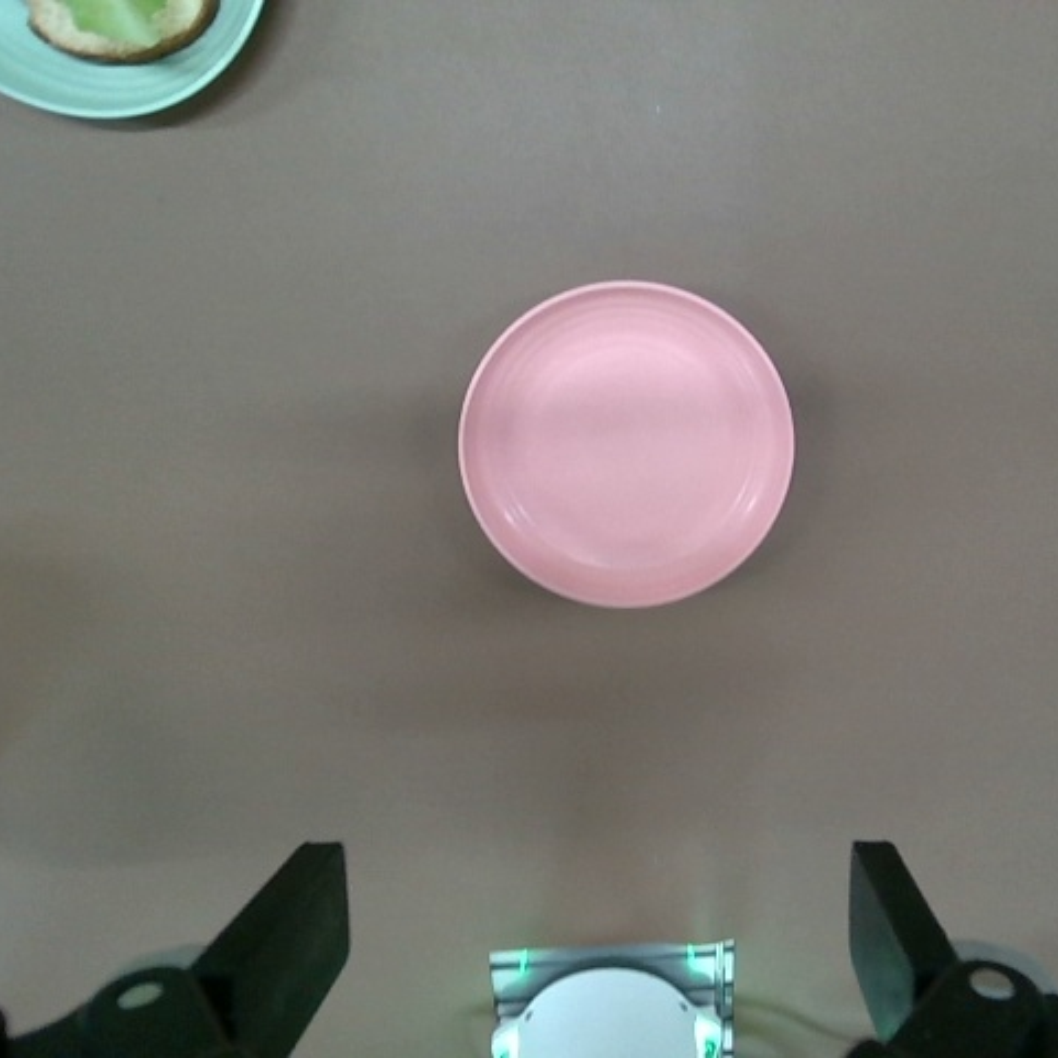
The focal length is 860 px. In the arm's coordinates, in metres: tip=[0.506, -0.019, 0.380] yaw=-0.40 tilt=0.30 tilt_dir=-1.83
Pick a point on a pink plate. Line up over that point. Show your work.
Pink plate: pixel (627, 439)
Spot straight below the gripper: (607, 402)
Error right in the image: about 0.011 m
Error up in the image: about -0.023 m
Image right, in the arm's axes = (cos(yaw), sin(yaw)) = (cos(-0.40), sin(-0.40)) = (0.921, -0.389)
Image up, in the arm's axes = (-sin(yaw), cos(yaw)) = (0.389, 0.921)
Move = error right * image right + error up * image up = 0.011 * (0.921, -0.389) + (-0.023) * (0.389, 0.921) = (0.001, -0.025) m
Target = tip + move = (0.506, -0.019) + (0.001, -0.025) = (0.507, -0.044) m
Distance to move = sqrt(0.001^2 + (-0.025)^2) = 0.025 m
Already lined up (within 0.02 m)? 0.025 >= 0.02, so no
